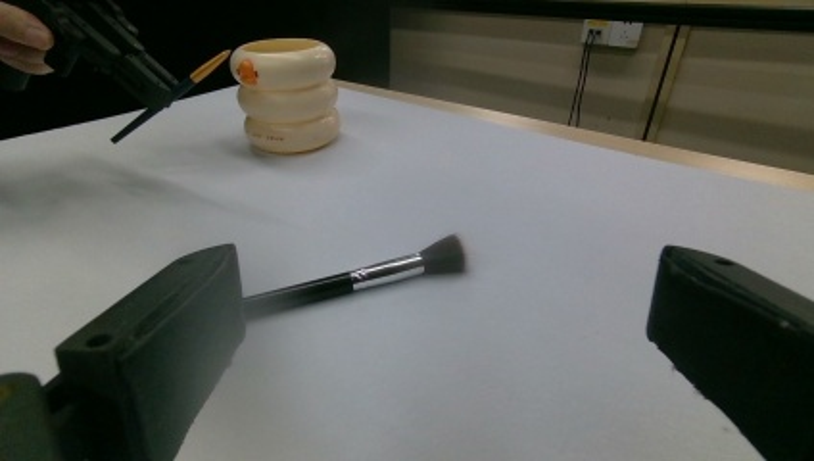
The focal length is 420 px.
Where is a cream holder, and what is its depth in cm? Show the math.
Location: (283, 68)
Opposite edges: (239, 99), (336, 92)
Span in pixels = √((336 − 239)² + (99 − 92)²) = 97 px
Actual span ≈ 9.5 cm
Distance = focal length × actual span ÷ span in pixels = 420 × 9.5 ÷ 97 = 41.1 cm
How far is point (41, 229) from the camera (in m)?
0.322
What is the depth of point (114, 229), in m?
0.319
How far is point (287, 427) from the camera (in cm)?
18.2
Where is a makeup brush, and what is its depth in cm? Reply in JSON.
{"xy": [438, 260], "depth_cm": 26.3}
